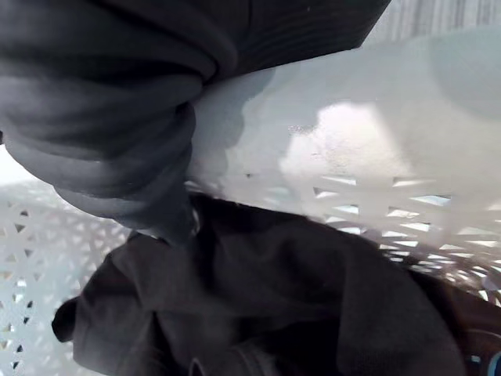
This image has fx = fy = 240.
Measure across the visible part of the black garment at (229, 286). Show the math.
Actual size: about 18.7 cm
Edge pixels: (85, 286), (418, 286)
Apparent size = 418 - 85 = 333 px
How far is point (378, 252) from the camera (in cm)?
10.5
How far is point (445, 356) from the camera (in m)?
0.087
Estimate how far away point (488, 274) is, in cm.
9.8
